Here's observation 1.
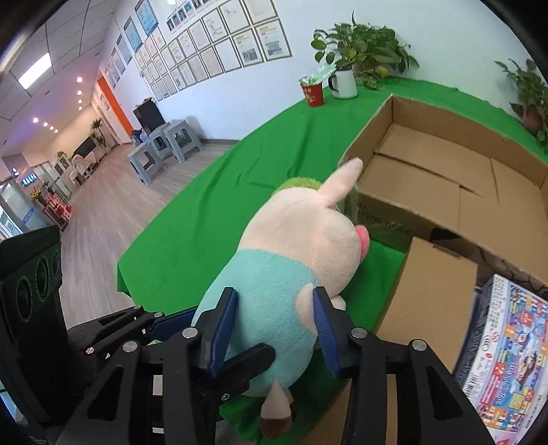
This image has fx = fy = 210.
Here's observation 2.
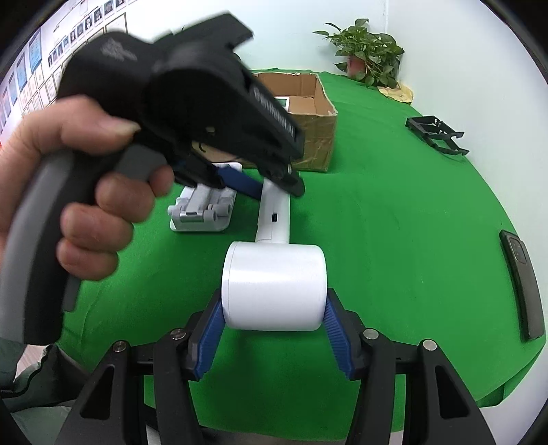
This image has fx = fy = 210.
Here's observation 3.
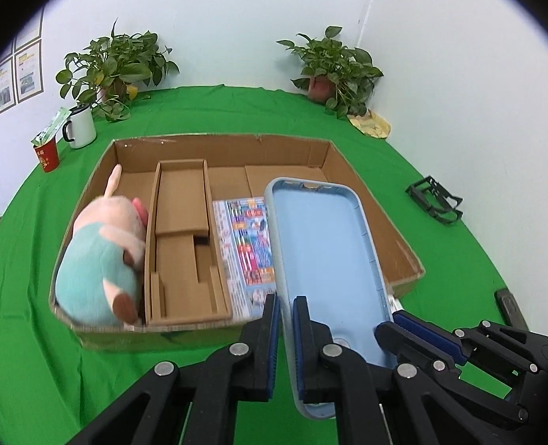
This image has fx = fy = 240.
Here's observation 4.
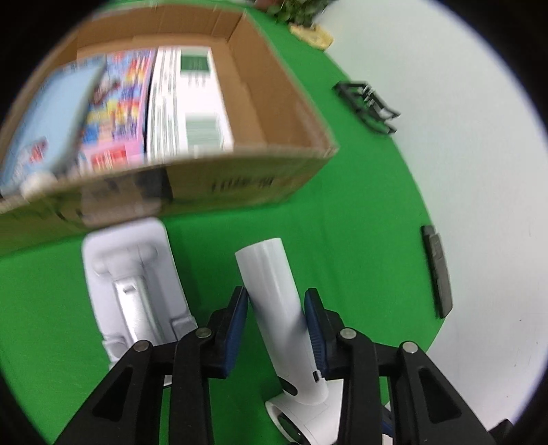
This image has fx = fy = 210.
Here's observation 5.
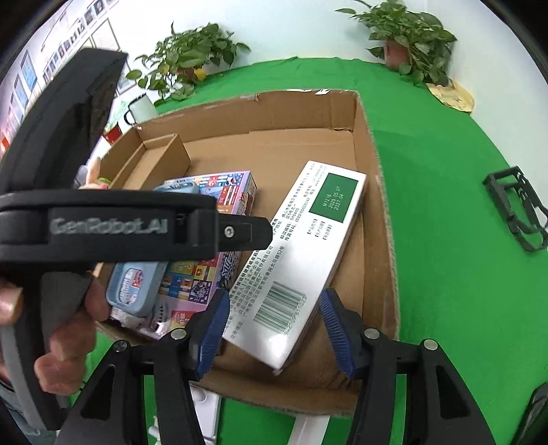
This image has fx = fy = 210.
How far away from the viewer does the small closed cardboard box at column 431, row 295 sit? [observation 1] The small closed cardboard box at column 431, row 295 sits about 0.148m away.
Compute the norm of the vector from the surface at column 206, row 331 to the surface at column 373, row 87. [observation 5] Estimated: 0.648m.
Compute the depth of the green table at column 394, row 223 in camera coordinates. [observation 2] The green table at column 394, row 223 sits about 0.207m away.
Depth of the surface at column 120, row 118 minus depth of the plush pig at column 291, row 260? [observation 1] Depth difference is 3.622m.
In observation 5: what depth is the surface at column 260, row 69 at That's 0.662m.
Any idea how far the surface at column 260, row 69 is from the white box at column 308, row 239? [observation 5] Around 0.863m.
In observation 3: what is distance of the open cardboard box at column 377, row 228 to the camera Estimated at 0.359m.
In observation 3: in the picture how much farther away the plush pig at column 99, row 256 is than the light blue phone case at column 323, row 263 Roughly 0.029m.
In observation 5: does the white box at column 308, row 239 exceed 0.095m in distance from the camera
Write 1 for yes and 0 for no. 1
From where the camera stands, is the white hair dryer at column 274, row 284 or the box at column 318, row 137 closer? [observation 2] The white hair dryer is nearer the lens.
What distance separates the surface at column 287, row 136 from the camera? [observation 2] Maybe 0.097m.
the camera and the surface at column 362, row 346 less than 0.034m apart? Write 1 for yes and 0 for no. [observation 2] 0
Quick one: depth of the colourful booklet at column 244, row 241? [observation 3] 0.305m or so.
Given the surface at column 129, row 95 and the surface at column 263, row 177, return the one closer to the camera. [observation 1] The nearer one is the surface at column 263, row 177.
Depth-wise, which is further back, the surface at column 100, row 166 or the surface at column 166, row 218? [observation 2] That's the surface at column 166, row 218.
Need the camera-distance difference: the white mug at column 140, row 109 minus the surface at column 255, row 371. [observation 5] Just about 0.344m.
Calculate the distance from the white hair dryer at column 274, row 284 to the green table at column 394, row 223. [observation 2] About 0.172m, straight-line.
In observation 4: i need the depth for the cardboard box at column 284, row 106 Roughly 0.167m.
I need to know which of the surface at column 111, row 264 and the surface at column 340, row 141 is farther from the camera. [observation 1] The surface at column 111, row 264 is farther.
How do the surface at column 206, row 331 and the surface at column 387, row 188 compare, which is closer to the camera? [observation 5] That's the surface at column 206, row 331.
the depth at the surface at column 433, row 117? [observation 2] Maybe 0.372m.
